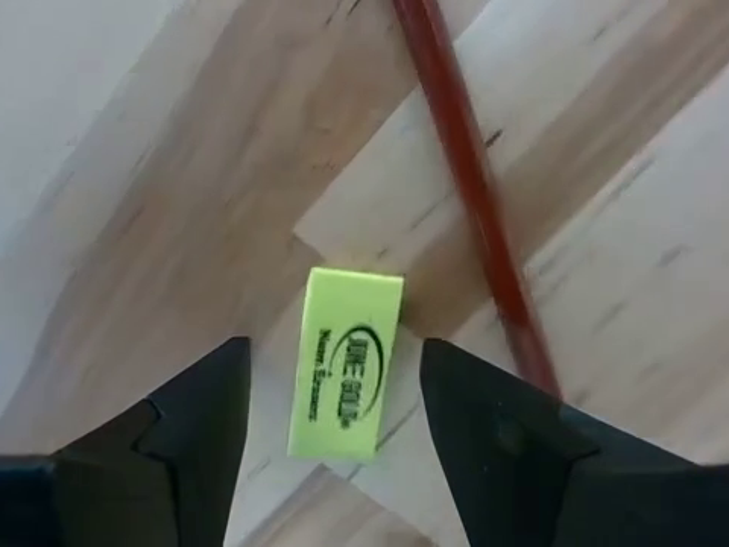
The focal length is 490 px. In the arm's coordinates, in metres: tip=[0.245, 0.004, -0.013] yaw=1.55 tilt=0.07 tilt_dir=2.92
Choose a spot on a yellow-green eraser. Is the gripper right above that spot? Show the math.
Yellow-green eraser: at (345, 365)
Going straight down, the gripper lands at: (344, 361)
Gap right in the image: about 0.000 m
Gap up in the image: about -0.001 m
Image right, in the arm's axes = (cos(yaw), sin(yaw)) = (cos(1.55), sin(1.55)) = (0.021, 1.000)
Image up, in the arm's axes = (-sin(yaw), cos(yaw)) = (-1.000, 0.021)
Move = gap right * image right + gap up * image up = 0.000 * (0.021, 1.000) + (-0.001) * (-1.000, 0.021) = (0.001, 0.000) m
New position = tip + move = (0.245, 0.004) + (0.001, 0.000) = (0.246, 0.004) m
Distance to move = sqrt(0.001^2 + 0.000^2) = 0.001 m
Lined up (within 0.02 m)? 0.001 < 0.02, so yes
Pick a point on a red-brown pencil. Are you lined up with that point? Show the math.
Red-brown pencil: at (470, 198)
Going straight down, the gripper lands at: (344, 361)
Gap right in the image: about 0.025 m
Gap up in the image: about 0.036 m
Image right, in the arm's axes = (cos(yaw), sin(yaw)) = (cos(1.55), sin(1.55)) = (0.021, 1.000)
Image up, in the arm's axes = (-sin(yaw), cos(yaw)) = (-1.000, 0.021)
Move = gap right * image right + gap up * image up = 0.025 * (0.021, 1.000) + 0.036 * (-1.000, 0.021) = (-0.035, 0.026) m
New position = tip + move = (0.245, 0.004) + (-0.035, 0.026) = (0.210, 0.030) m
Distance to move = sqrt((-0.035)^2 + 0.026^2) = 0.044 m
Lined up (within 0.02 m)? 0.044 >= 0.02, so no
